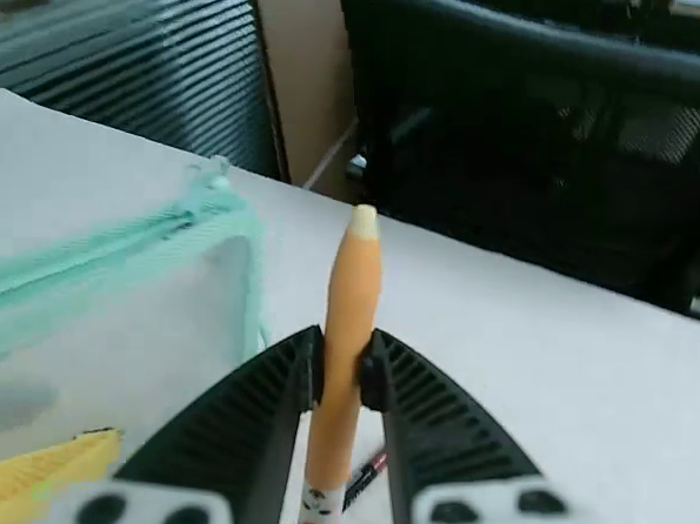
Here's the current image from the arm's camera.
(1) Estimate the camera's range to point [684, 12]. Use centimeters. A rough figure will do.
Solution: Approx. 116 cm.
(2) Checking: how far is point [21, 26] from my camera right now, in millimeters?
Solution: Approx. 717 mm.
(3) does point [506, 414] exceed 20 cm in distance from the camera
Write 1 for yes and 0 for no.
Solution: 1
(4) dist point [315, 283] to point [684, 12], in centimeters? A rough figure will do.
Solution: Approx. 120 cm.
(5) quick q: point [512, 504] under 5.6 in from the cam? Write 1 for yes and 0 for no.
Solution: 1
